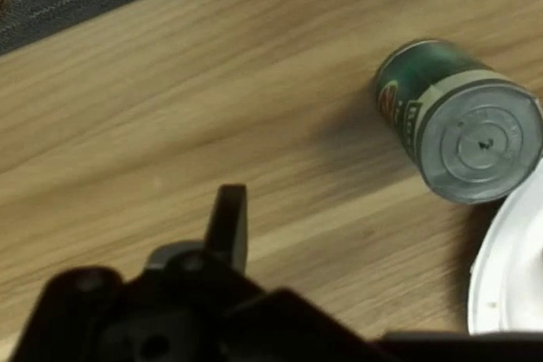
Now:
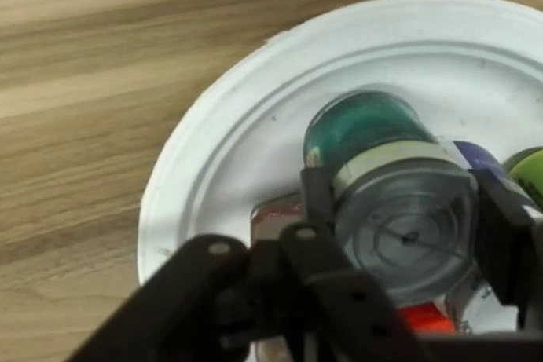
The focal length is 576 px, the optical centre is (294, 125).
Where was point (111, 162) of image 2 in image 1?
[435, 240]
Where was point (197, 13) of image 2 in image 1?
hidden
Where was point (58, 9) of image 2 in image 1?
hidden
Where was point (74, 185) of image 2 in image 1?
[406, 263]
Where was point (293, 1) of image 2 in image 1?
out of view
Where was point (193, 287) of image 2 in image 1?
on the gripper
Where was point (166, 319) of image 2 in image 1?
on the gripper
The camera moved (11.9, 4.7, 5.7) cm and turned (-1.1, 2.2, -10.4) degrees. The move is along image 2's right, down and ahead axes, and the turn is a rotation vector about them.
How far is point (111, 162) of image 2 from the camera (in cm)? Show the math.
Match in image 1: (435, 240)
Lens distortion: small
Without the rotation = (435, 240) rotated by (1.1, -2.2, 10.4) degrees = (390, 249)
Parallax in x = 390 - 111 = 279 px
Pixels from centre = 390 - 294 = 96 px
Depth = (focal length * move right - pixels from centre * move ahead) / parallax = (576 * 11.9 - 96 * 5.7) / 279 = (6854.4 - 547.2) / 279 = 6307.2 / 279 = 22.6 cm
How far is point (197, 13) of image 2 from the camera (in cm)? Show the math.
Match in image 1: hidden, so can't triangulate
Estimated depth ≈ 20.8 cm
